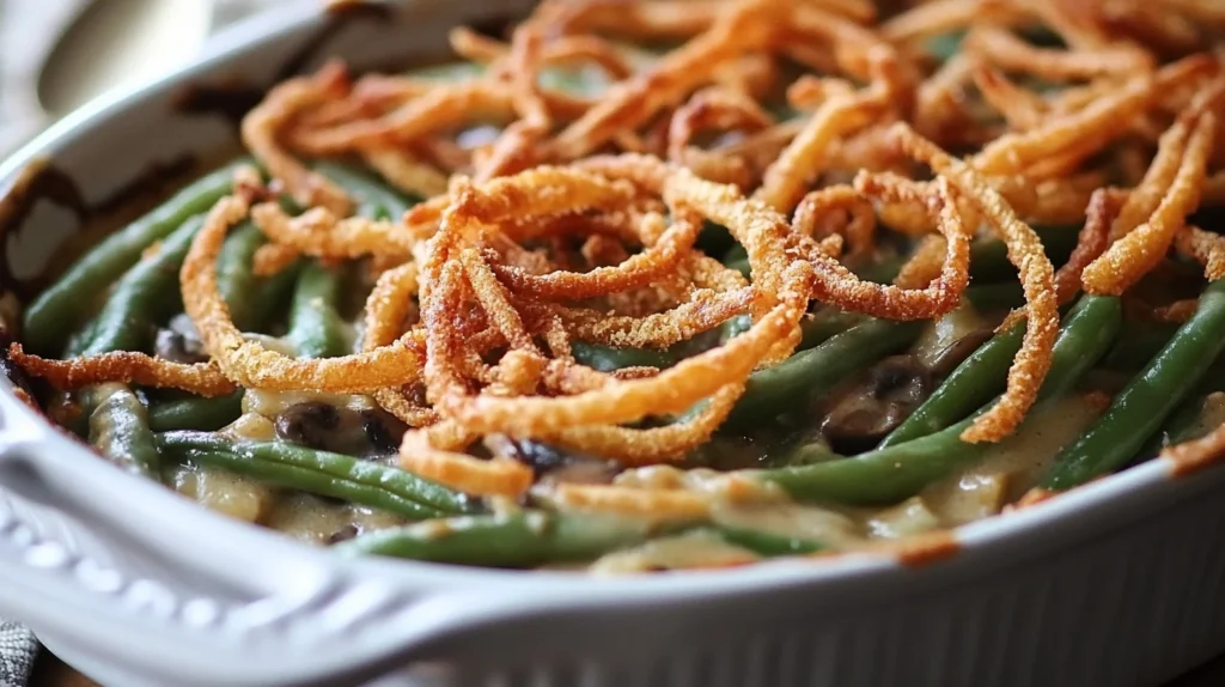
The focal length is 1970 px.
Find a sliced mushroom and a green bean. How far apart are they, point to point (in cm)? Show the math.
Sliced mushroom: pixel (341, 429), depth ~ 36.4 cm
Green bean: pixel (543, 540), depth ~ 32.7 cm
Difference across the image ~ 4.2 cm
Depth difference = 36.4 - 32.7 = 3.7 cm
Distance = sqrt(difference across the image**2 + depth difference**2) = sqrt(4.2**2 + 3.7**2) = 5.6 cm
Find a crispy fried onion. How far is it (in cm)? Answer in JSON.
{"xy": [1029, 278], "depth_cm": 36.1}
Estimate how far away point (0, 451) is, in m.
0.334
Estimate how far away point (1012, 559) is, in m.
0.313
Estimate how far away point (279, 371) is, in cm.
36.2
